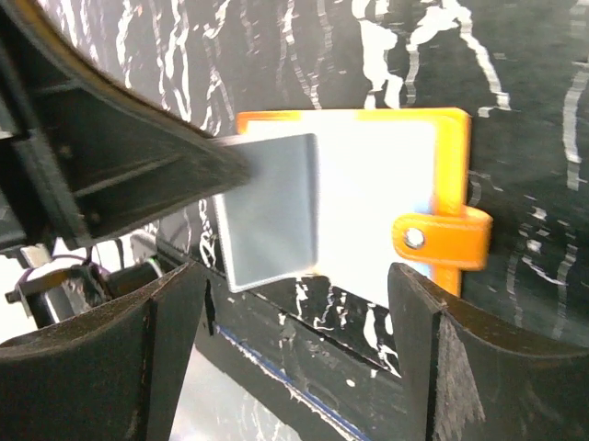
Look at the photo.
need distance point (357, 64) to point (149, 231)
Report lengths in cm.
I'd say 37.7 cm.
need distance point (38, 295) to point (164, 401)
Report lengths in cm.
I'd say 33.2 cm.
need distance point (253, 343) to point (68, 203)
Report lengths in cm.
I'd say 24.9 cm.
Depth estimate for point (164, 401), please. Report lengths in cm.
It's roughly 11.0 cm from the lens.
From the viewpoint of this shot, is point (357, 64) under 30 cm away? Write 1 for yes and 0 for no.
1
